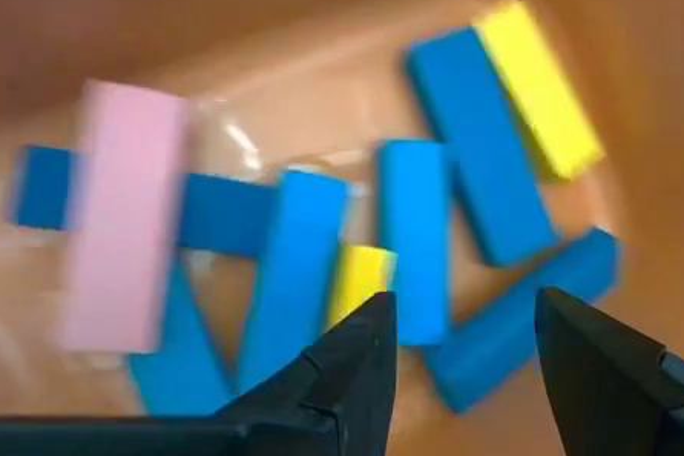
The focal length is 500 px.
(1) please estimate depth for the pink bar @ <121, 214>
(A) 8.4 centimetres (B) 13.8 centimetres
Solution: (B) 13.8 centimetres
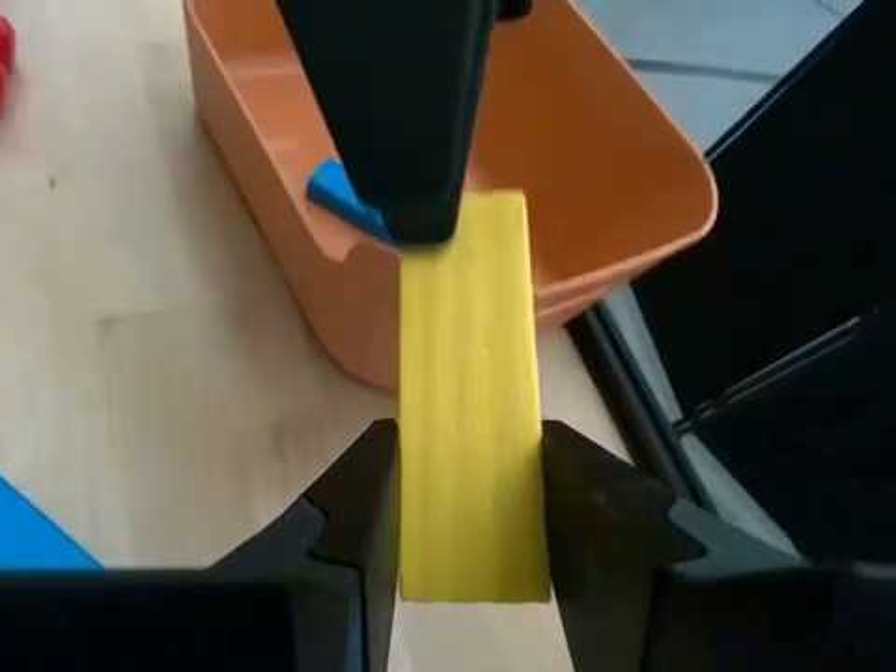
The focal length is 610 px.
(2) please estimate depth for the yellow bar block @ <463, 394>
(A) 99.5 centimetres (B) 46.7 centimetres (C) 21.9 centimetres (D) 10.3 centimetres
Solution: (D) 10.3 centimetres
